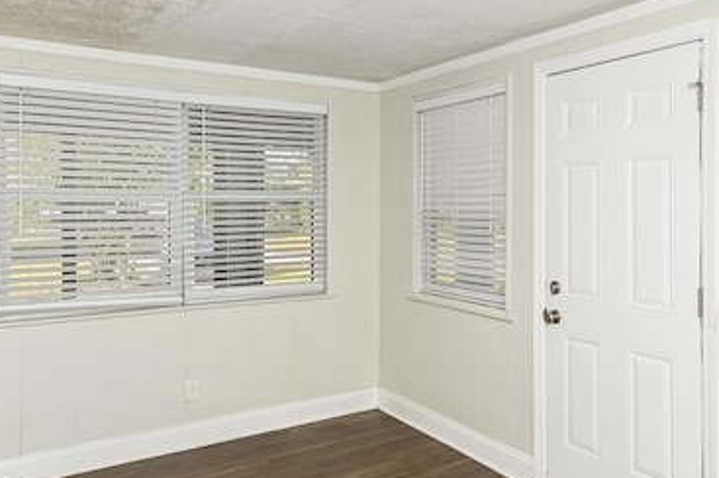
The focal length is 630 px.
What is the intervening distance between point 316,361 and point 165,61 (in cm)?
223

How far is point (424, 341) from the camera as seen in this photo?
170 inches

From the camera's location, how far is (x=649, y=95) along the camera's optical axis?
8.81 ft

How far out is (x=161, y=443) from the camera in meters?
4.01

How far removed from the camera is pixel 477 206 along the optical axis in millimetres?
3827

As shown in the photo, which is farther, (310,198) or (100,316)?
(310,198)

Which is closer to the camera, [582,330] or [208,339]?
[582,330]

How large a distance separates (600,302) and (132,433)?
2840 millimetres

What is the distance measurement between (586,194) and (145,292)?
2.65m

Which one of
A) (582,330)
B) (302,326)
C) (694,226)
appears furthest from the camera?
(302,326)

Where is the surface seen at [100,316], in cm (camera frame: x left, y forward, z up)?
(150, 383, -45)

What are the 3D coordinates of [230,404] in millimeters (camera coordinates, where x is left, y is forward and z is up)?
(836, 4241, -1087)

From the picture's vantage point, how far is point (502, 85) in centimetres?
356

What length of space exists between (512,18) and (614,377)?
5.88ft

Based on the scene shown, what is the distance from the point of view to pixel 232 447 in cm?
409

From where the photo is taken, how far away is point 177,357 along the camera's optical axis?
4054mm

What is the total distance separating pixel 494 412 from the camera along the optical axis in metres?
3.67

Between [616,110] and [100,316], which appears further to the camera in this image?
[100,316]

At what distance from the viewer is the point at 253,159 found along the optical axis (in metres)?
4.30

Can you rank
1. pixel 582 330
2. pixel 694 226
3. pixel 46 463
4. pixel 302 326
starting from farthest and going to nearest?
1. pixel 302 326
2. pixel 46 463
3. pixel 582 330
4. pixel 694 226

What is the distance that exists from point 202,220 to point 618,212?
2541mm

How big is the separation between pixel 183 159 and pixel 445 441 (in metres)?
2.44

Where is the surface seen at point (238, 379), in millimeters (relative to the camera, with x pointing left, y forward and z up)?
(790, 4263, -926)
